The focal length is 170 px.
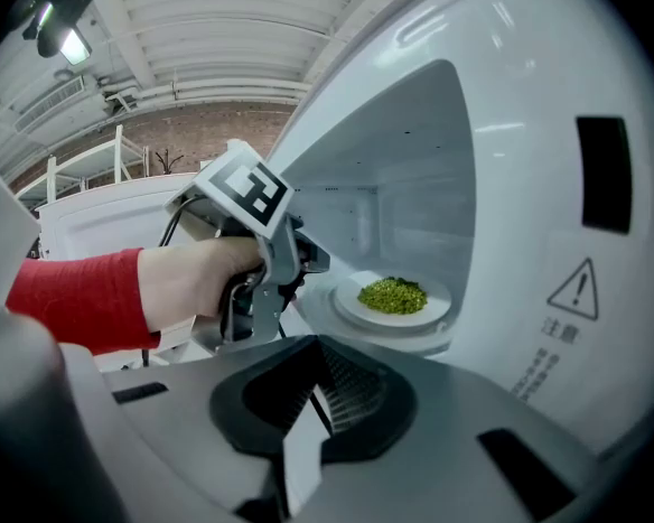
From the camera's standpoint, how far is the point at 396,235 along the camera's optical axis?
37.7cm

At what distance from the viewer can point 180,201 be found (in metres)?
0.105

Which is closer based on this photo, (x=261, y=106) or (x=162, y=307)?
(x=162, y=307)

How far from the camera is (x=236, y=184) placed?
10.4 cm

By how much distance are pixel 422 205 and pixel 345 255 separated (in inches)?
7.73

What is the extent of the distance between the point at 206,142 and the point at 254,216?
223.4 cm

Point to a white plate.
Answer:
(435,306)

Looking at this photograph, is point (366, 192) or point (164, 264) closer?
point (164, 264)

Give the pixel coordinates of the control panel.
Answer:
(606,177)

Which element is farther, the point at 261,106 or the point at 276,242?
the point at 261,106

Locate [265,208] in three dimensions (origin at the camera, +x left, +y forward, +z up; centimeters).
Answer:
(4.7, 12.1, 4.1)

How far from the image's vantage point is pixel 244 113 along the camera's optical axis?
1463 mm

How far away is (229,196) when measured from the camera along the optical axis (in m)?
0.098

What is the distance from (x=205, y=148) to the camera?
139.4cm

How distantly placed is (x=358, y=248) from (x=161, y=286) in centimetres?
37.1

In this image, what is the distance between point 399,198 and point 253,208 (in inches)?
12.84

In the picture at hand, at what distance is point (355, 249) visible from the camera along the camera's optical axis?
1.308ft

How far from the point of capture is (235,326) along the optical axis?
12.8cm

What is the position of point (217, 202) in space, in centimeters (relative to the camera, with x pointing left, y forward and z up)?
(7.0, 9.2, 3.8)

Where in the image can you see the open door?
(128, 211)
